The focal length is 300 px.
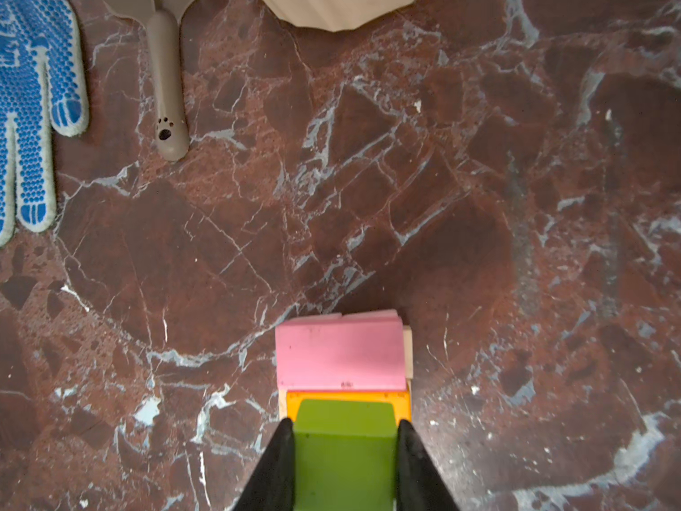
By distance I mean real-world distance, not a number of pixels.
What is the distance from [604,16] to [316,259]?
20.5cm

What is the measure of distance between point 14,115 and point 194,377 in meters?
0.219

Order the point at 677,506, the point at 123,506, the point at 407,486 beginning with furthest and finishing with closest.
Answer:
the point at 123,506, the point at 677,506, the point at 407,486

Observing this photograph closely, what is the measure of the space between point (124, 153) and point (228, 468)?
0.209m

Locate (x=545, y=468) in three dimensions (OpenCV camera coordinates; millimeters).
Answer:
(113, 110, 165)

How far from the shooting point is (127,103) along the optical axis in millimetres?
212

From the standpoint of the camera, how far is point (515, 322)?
17.0 cm

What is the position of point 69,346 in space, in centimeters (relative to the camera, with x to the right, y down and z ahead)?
(-19.0, 6.0, 21.2)

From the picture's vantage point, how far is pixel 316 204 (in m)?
0.189

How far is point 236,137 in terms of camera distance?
0.199m

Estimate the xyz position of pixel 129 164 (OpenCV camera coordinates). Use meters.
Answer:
(-0.145, -0.058, 0.210)

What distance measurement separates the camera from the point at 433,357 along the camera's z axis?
0.176 metres

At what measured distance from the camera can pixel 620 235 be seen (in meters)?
0.164

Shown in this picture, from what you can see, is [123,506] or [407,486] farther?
[123,506]

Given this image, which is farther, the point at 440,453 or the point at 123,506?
the point at 123,506

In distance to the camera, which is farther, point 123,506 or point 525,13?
point 123,506

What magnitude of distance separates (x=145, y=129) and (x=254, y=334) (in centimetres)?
15.1

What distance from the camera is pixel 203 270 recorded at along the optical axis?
199 mm

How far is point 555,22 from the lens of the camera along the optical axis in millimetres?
173

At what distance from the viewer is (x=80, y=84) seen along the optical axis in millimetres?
210

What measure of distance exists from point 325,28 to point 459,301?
0.172m

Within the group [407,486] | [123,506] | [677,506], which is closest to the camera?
[407,486]

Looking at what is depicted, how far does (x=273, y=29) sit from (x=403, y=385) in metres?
0.213
